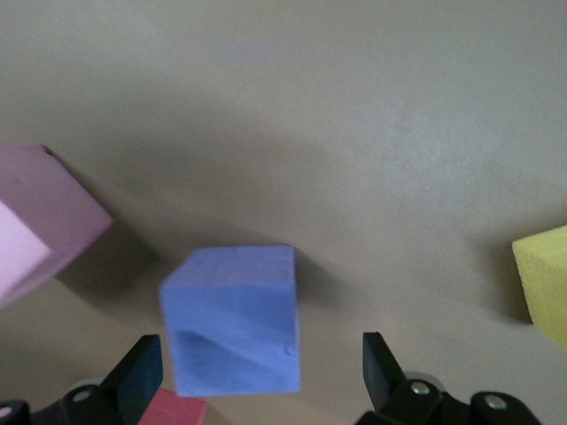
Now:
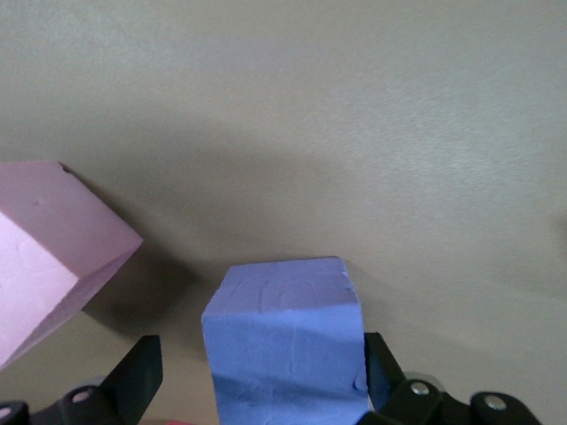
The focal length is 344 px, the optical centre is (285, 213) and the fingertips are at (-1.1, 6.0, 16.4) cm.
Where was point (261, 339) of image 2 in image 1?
[209, 308]
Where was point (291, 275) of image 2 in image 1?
[243, 258]
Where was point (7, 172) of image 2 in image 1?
out of view
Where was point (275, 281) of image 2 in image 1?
[229, 262]
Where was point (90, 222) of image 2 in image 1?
[66, 202]
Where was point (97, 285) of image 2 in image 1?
[68, 256]
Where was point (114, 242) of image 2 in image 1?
[87, 220]
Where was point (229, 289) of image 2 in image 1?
[188, 267]
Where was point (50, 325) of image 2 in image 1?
[23, 286]
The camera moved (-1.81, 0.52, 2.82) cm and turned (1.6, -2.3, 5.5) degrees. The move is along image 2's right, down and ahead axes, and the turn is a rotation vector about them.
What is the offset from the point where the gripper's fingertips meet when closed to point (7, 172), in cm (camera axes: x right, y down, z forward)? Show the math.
In image 1: out of view, so can't triangulate
Depth by eye ≈ 14.5 cm
Right of the camera ≈ -11.9 cm
Down from the camera ≈ -1.8 cm
From the fingertips = (right, down, depth) - fingertips = (-11.9, -1.8, 14.5) - (-1.1, 6.0, 16.4) = (-10.8, -7.8, -1.9) cm
If I closed now, would that point be between the fingertips? no
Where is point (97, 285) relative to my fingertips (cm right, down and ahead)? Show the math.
In image 1: (68, 256)
Lens distortion: small
With the camera's turn undone = (68, 256) rotated by (-1.6, 2.3, -5.5) degrees = (91, 284)
Parallax in x = 91 - 97 = -6 px, too small to triangulate
Depth by eye ≈ 17.0 cm
Right of the camera = (x - centre x) × depth / focal length = (97 - 285) × 17.0 / 344 = -9.3 cm
Down from the camera = (y - centre y) × depth / focal length = (285 - 213) × 17.0 / 344 = 3.6 cm
From the fingertips = (right, down, depth) - fingertips = (-9.3, 3.6, 17.0) - (-1.1, 6.0, 16.4) = (-8.2, -2.4, 0.6) cm
If I closed now, would that point be between the fingertips? no
